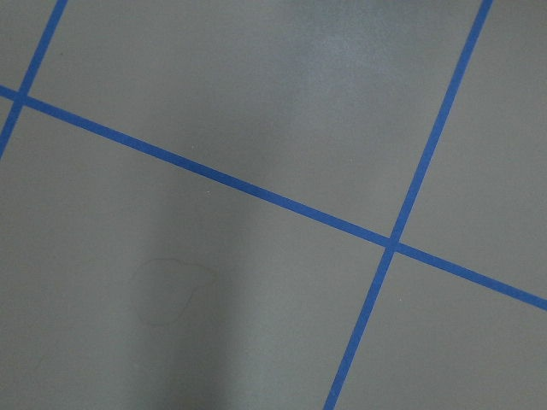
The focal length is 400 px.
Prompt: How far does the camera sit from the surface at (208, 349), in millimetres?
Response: Roughly 394 mm.

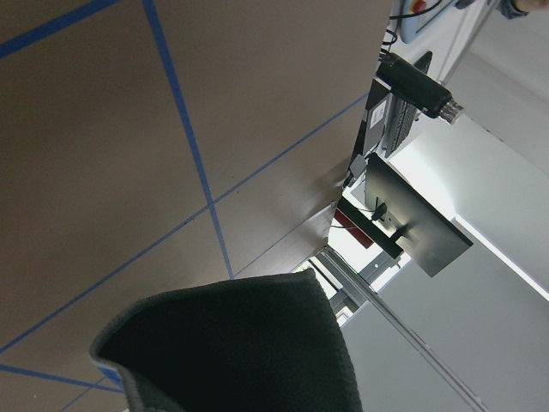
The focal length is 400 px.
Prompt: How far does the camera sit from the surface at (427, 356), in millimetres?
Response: Roughly 1344 mm.

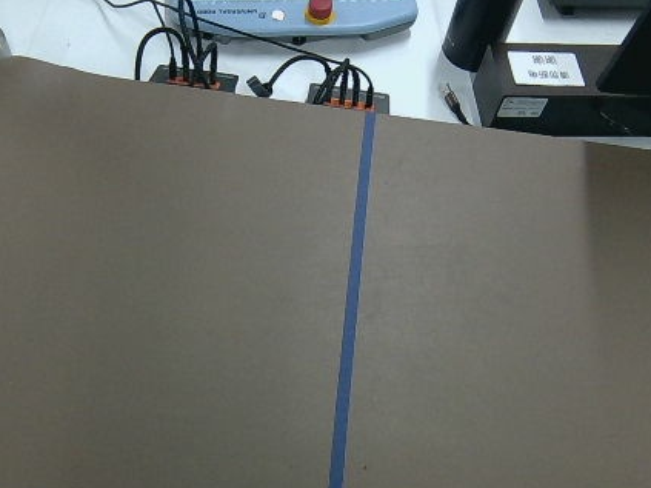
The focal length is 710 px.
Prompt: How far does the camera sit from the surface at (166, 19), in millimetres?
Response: Roughly 876 mm.

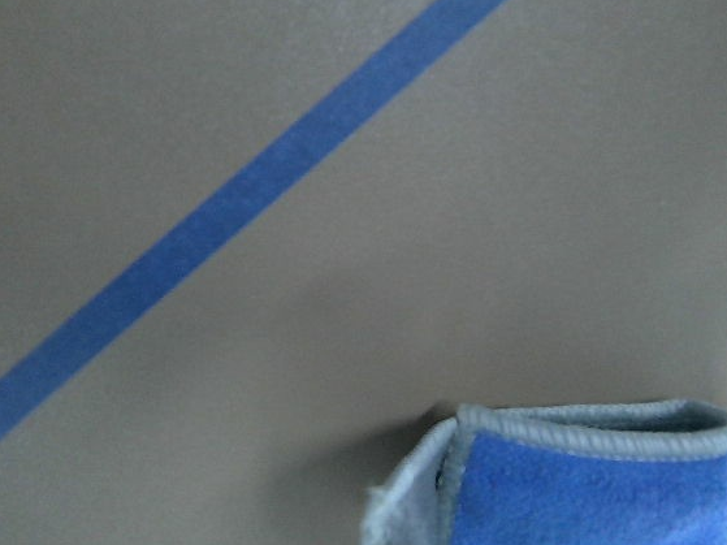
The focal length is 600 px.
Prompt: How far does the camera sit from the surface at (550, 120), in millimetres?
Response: Roughly 148 mm.

